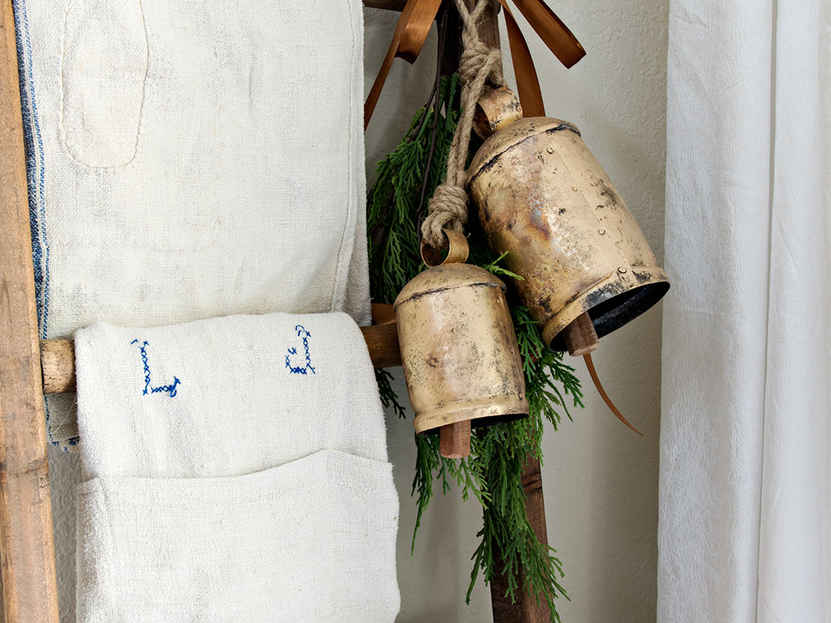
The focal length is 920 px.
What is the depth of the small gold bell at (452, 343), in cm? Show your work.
Edge pixels: (448, 229), (483, 419)
True span ≈ 11.4 cm
Span in the image = √((483 − 448)² + (419 − 229)²) = 193 px
Distance from the camera = focal length × true span ÷ span in the image = 920 × 11.4 ÷ 193 = 54.3 cm
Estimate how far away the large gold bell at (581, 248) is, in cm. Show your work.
Edge pixels: (504, 125), (616, 328)
True span ≈ 14.5 cm
Span in the image = √((616 − 504)² + (328 − 125)²) = 232 px
Distance from the camera = focal length × true span ÷ span in the image = 920 × 14.5 ÷ 232 = 57.5 cm
